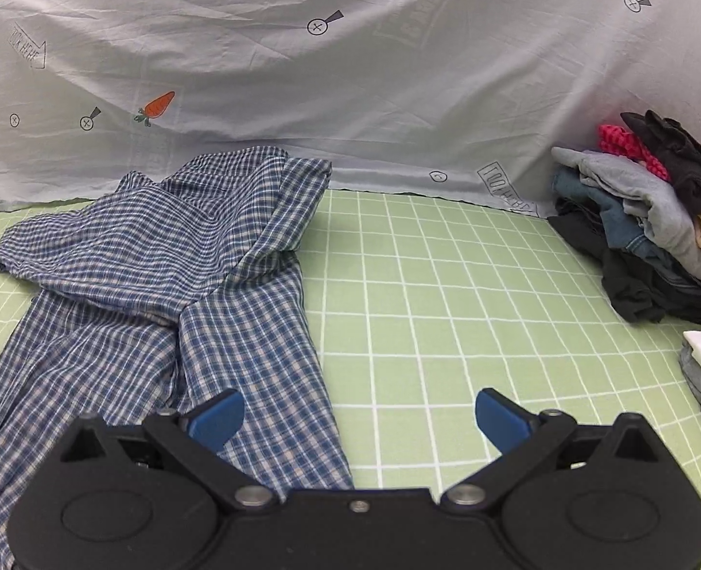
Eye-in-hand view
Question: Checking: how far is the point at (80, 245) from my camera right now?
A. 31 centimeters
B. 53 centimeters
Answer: A.

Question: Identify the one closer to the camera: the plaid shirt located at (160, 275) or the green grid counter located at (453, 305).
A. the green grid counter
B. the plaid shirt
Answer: B.

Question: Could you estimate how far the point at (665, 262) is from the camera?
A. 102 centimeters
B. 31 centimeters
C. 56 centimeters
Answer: B.

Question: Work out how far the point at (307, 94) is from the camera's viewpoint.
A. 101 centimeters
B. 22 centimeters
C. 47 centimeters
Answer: C.

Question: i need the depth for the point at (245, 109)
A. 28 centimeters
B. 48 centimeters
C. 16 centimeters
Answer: B.

